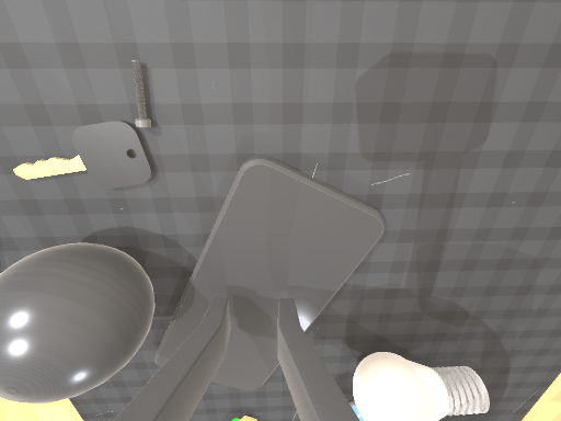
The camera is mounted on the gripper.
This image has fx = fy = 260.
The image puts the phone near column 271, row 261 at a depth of 13.2 centimeters.
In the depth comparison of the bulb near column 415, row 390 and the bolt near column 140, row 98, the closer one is the bolt.
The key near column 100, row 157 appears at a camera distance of 11.0 centimeters.
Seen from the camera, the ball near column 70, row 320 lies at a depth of 8.8 centimeters.
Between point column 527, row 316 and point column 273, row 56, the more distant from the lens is point column 527, row 316.
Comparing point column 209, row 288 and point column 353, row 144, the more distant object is point column 209, row 288.
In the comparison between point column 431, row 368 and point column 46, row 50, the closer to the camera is point column 46, row 50.
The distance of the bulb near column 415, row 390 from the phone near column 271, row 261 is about 11.4 centimeters.
